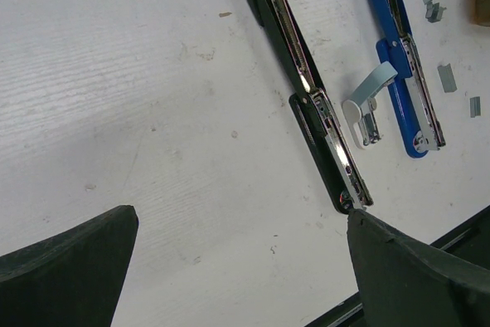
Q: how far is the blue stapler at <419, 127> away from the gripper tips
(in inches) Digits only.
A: 14.0
